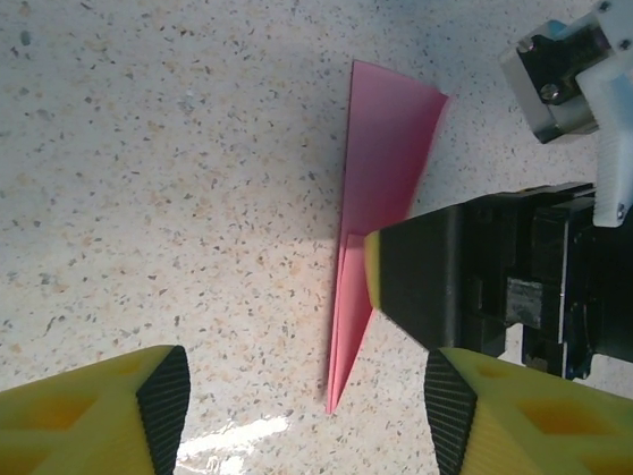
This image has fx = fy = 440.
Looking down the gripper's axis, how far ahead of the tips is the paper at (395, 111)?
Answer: 19.8 centimeters
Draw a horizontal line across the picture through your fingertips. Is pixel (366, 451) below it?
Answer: yes
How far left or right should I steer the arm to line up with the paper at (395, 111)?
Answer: 5.2 centimeters to the right
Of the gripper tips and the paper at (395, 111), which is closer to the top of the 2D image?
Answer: the paper at (395, 111)
